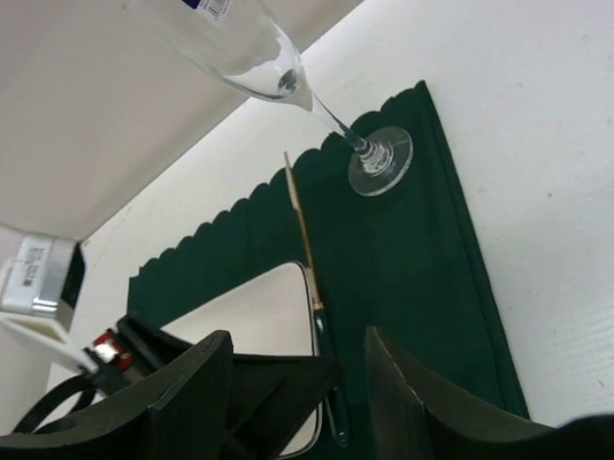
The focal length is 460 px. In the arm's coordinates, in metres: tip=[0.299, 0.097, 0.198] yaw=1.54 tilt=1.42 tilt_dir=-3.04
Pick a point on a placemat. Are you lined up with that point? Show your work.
Placemat: pixel (397, 253)
Spot straight below the gripper: (505, 416)
Offset right in the image ≈ -0.053 m
Offset up in the image ≈ 0.128 m
Image right, in the arm's axes = (cos(yaw), sin(yaw)) = (cos(1.54), sin(1.54)) = (0.031, 1.000)
Image up, in the arm's axes = (-sin(yaw), cos(yaw)) = (-1.000, 0.031)
Move = offset right × image right + offset up × image up = -0.053 × (0.031, 1.000) + 0.128 × (-1.000, 0.031) = (-0.130, -0.049) m
Target = tip + move = (0.299, 0.097) + (-0.130, -0.049) = (0.169, 0.048) m
Distance to move = √((-0.130)² + (-0.049)²) = 0.139 m
Lined up (within 0.02 m)? 0.139 ≥ 0.02, so no
